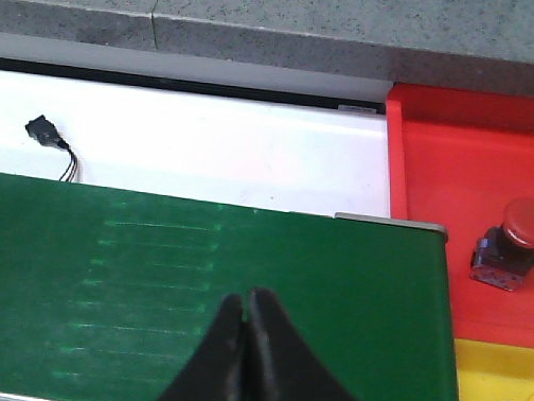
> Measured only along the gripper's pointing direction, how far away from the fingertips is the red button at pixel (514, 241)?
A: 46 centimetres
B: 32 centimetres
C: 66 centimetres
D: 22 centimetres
D
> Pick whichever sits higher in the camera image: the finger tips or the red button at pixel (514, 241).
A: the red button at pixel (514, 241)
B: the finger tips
A
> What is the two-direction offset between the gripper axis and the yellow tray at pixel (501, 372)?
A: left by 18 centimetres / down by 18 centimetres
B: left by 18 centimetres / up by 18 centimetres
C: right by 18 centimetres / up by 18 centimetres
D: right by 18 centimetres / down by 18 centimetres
D
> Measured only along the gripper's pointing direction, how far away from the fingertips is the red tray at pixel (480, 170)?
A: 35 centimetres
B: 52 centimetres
A
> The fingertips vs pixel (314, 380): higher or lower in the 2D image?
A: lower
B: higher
B
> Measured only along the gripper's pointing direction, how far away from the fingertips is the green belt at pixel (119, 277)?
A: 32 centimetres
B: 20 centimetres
B
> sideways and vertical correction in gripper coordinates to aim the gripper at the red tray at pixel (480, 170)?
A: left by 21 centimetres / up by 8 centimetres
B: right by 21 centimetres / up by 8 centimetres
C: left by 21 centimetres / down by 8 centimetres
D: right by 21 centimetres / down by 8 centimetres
D
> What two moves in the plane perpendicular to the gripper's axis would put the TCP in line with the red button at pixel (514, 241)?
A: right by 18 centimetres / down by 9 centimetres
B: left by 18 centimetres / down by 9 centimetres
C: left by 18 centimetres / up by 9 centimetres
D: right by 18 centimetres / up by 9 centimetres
A
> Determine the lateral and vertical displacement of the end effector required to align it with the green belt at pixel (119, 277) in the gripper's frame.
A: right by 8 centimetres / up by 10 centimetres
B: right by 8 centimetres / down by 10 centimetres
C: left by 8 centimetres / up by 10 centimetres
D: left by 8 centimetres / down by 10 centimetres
D
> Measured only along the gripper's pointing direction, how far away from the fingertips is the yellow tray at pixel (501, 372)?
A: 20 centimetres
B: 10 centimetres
A
